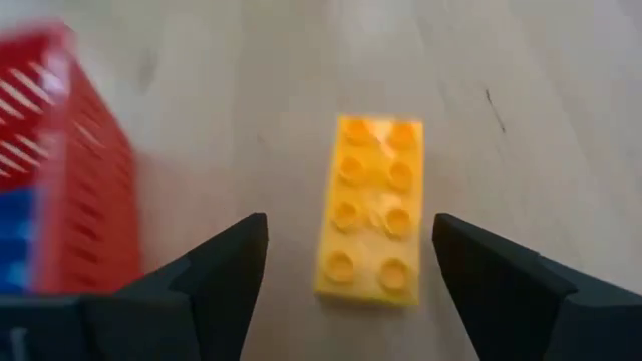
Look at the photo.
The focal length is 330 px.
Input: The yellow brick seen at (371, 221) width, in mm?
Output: Roughly 31 millimetres.
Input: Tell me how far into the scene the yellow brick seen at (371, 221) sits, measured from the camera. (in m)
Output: Roughly 0.101 metres.
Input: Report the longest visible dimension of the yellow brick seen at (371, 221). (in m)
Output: Roughly 0.063 metres.
